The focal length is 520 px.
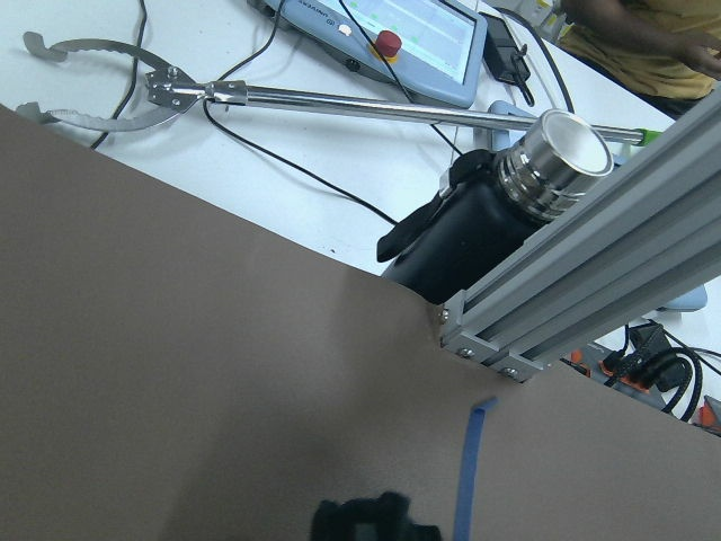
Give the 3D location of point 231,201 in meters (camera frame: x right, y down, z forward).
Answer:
(-0.111, -0.062, 0.448)

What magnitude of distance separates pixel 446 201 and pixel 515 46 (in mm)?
559

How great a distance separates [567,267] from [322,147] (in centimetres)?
33.4

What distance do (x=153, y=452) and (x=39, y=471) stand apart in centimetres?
4.4

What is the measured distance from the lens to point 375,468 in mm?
274

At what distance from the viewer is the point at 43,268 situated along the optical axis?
0.833ft

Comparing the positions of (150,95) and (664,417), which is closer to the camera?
(664,417)

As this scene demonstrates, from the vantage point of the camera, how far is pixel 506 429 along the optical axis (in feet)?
1.050

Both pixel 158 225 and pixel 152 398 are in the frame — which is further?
pixel 158 225

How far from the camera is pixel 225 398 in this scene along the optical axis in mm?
260

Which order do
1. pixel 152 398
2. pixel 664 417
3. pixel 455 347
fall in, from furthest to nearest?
pixel 664 417 → pixel 455 347 → pixel 152 398

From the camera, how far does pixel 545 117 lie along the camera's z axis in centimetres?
28.5

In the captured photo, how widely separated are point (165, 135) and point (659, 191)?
0.386m

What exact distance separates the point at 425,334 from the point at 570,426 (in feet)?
0.380

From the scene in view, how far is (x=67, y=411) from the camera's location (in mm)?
228

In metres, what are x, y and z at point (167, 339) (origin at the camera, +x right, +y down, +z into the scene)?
(-0.097, 0.033, 0.262)

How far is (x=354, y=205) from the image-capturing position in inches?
20.02

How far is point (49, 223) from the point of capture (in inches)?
10.46

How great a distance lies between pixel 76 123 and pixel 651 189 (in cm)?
40.0

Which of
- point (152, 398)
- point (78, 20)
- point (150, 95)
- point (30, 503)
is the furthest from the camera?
point (78, 20)

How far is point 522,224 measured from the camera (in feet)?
0.979

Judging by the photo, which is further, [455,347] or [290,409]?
[455,347]

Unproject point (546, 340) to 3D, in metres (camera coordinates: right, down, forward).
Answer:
(0.107, 0.039, 0.303)
